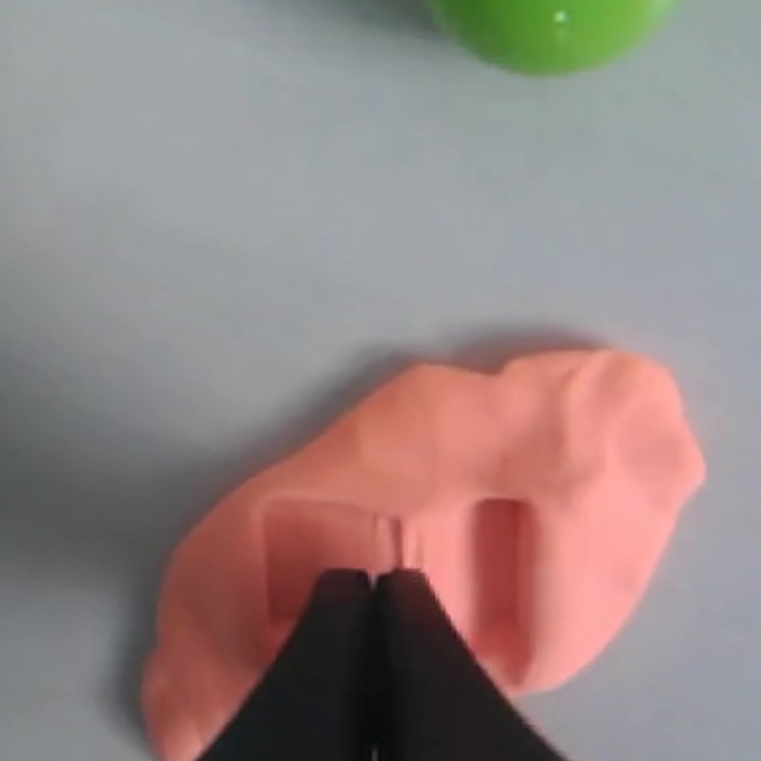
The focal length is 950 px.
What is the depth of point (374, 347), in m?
0.134
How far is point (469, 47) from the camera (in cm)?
11.4
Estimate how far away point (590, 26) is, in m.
0.105
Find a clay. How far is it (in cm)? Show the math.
Location: (532, 482)
Edges: (161, 599), (702, 478)
Span in pixels = √((702 - 161)² + (599 - 478)²) = 554 px
Actual span ≈ 7.9 cm
Distance = focal length × actual span / span in pixels = 950 × 7.9 / 554 = 13.5 cm
